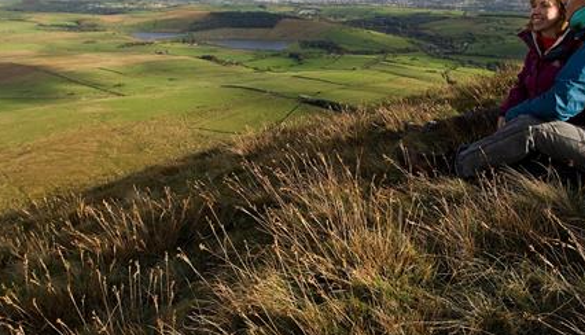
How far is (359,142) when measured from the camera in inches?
309

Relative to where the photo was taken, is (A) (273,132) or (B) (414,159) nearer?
(B) (414,159)

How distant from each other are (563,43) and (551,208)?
2065 mm

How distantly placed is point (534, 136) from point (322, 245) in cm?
214

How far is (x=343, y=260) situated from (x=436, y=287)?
574 mm

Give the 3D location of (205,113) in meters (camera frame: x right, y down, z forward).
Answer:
(-9.18, -5.71, 50.97)

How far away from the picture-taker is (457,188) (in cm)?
422

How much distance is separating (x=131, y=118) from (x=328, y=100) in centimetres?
2067

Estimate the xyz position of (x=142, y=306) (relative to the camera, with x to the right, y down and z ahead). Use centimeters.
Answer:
(-108, 99, 351)

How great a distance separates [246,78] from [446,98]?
64.4m

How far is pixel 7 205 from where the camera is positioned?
31539 millimetres

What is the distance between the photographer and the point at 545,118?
432cm

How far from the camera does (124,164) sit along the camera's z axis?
37757 mm

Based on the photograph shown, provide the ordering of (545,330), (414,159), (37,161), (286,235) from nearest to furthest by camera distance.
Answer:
(545,330) → (286,235) → (414,159) → (37,161)

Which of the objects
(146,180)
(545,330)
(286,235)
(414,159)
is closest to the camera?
(545,330)

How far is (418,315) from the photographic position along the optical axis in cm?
256

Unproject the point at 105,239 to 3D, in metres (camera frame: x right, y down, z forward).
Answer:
(-1.89, 0.72, 4.93)

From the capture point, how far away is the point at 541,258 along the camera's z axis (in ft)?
8.84

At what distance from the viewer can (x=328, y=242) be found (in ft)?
11.0

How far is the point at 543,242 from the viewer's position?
305 centimetres

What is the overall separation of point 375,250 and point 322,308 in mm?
595

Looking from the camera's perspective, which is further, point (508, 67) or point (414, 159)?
point (508, 67)

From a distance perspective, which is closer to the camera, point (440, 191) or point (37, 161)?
point (440, 191)
